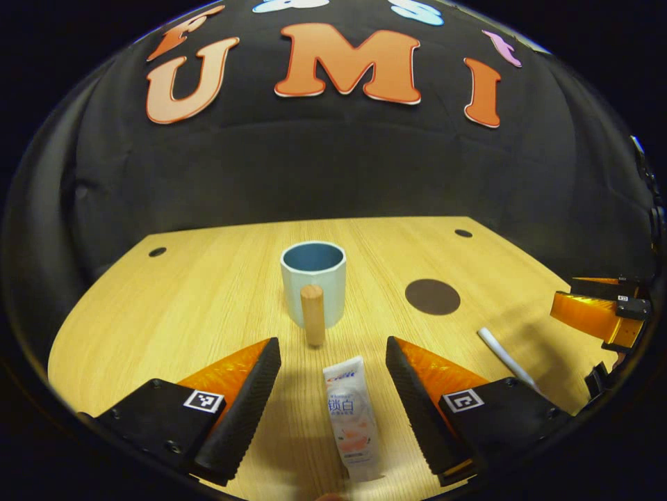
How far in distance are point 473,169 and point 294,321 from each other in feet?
2.086

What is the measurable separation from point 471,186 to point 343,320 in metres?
0.576

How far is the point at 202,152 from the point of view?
0.417 metres

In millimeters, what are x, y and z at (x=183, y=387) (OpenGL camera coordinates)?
(-66, -68, -62)

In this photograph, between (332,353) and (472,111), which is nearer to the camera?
(332,353)

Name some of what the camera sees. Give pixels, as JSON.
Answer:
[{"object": "paste", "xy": [350, 417]}]

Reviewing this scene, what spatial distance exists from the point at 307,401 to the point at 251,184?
1.652 feet

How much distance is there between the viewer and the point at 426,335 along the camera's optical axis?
0.227 meters

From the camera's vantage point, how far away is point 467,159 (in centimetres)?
50.5

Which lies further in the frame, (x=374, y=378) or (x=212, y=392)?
(x=374, y=378)

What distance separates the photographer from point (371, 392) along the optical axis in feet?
0.542

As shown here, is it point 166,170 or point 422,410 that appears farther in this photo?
point 166,170

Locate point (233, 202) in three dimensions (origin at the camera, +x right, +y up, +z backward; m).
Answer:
(-0.252, 0.137, -0.508)

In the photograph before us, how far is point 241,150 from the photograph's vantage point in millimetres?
437

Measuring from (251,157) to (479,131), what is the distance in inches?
24.67

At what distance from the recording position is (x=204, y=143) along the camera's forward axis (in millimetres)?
406

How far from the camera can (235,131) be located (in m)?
0.405

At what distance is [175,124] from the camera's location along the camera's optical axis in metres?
0.354
